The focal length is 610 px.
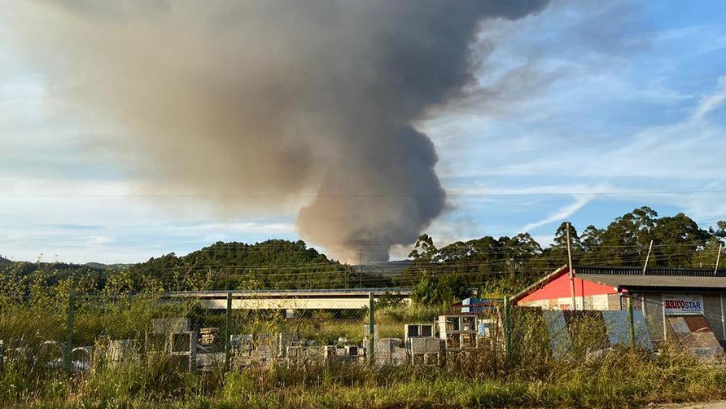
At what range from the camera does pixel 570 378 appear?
10832 mm

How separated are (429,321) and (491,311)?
26.3 metres

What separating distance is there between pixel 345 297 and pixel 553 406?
59390 mm

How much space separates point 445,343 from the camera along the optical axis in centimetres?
1174

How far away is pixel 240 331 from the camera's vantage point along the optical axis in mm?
11027

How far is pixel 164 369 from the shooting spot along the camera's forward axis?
10108 mm

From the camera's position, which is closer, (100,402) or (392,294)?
(100,402)

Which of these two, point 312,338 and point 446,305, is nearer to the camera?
point 312,338

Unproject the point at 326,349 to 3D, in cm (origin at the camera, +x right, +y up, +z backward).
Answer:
(-68, -273, -1132)

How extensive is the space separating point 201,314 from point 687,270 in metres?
39.6

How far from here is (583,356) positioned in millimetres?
11569

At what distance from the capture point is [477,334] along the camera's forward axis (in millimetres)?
12061

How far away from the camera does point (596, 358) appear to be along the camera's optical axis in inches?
456

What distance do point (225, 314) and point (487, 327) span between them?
506cm

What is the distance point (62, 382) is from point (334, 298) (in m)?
55.2

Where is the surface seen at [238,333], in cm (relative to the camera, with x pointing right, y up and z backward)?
(-227, -236, -1100)

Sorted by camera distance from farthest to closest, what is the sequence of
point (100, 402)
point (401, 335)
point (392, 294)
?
point (392, 294) → point (401, 335) → point (100, 402)

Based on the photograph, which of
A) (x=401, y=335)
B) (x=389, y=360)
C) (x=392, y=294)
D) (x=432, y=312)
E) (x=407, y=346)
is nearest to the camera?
(x=389, y=360)

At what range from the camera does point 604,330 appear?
12.7m

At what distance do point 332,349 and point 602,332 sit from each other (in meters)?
5.61

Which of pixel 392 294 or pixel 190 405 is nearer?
pixel 190 405

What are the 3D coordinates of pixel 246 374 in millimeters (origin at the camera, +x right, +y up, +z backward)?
(-1964, -2868, -10146)

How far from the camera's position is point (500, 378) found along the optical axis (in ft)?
35.5
